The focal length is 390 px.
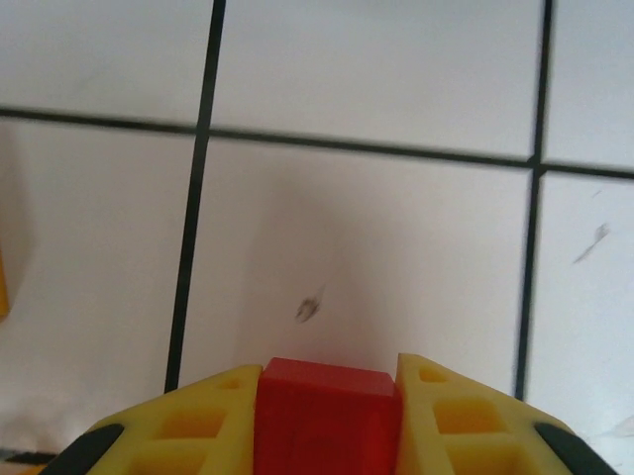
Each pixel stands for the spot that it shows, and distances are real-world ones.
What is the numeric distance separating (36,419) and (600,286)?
0.553 ft

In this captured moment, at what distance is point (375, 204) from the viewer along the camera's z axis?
11.5 centimetres

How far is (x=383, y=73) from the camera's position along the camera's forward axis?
0.117m

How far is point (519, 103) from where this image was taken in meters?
0.116

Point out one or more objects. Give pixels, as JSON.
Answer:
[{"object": "red lego", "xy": [327, 416]}]

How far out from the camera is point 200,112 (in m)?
0.117

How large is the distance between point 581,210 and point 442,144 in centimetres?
4.5

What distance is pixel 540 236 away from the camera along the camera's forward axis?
11.3 cm

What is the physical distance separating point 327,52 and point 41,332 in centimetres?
11.9

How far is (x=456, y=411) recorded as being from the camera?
0.067 meters

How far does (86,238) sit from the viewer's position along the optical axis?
11.6cm

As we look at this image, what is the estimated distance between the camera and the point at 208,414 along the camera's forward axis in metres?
0.067

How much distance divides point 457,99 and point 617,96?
0.048m

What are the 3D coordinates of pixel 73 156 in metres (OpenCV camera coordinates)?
(-0.073, -0.025, 0.117)

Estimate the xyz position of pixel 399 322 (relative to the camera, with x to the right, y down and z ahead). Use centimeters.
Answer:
(2.4, 2.4, 11.3)
